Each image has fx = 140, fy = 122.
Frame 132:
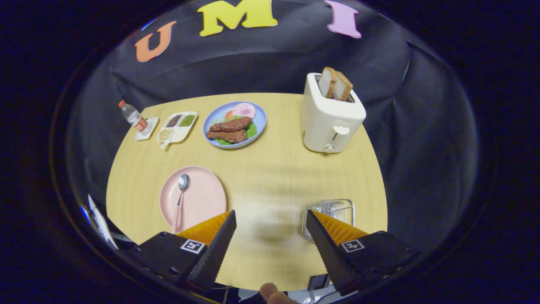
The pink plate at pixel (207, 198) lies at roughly 300 mm from the camera.
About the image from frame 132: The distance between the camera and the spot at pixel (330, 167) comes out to 355 mm.
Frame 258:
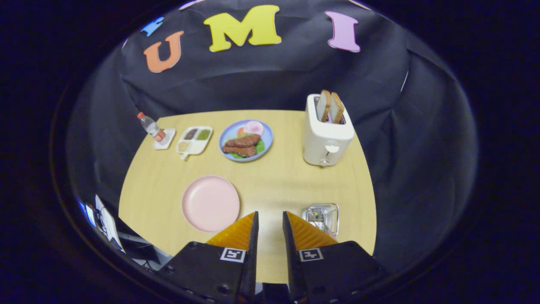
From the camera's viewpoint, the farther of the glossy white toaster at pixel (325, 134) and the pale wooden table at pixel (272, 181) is the pale wooden table.
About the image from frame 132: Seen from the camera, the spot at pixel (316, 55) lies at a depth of 436 mm.
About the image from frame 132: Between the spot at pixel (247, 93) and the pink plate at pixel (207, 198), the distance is 492 mm.
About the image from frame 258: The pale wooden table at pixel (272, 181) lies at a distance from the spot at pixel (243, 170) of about 104 mm.
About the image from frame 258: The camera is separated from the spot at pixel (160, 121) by 695 mm.
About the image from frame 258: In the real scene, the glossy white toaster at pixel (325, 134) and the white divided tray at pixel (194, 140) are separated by 509 mm, point to point.
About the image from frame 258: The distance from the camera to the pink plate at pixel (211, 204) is 375 mm.
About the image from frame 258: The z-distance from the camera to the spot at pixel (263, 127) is 545 mm.
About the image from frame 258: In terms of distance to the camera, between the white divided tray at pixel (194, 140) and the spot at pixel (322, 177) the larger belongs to the white divided tray at pixel (194, 140).
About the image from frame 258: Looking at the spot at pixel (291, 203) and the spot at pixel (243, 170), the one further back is the spot at pixel (243, 170).
